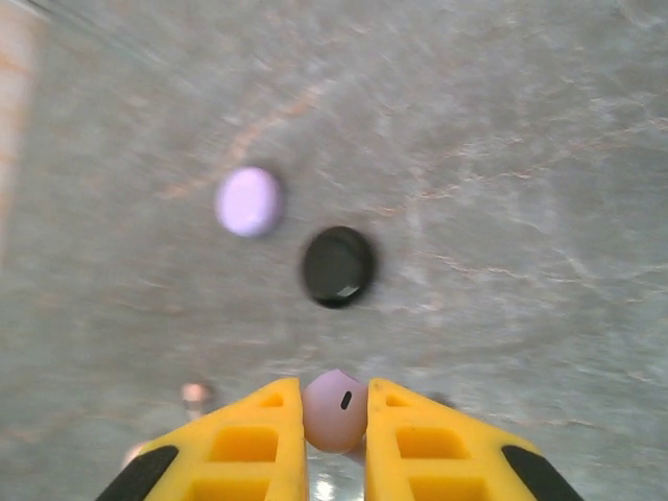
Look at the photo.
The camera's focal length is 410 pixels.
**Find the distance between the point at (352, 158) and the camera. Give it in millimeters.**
I'd estimate 262 millimeters.

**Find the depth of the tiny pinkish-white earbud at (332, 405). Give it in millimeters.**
Depth: 88 millimeters.

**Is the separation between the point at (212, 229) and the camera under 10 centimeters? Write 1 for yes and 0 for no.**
0

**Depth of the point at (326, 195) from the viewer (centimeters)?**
Somewhere near 26.8 centimeters.

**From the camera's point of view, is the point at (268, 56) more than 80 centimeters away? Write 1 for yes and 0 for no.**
0

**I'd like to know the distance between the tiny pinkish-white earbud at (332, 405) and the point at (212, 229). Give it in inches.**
roughly 10.3 inches

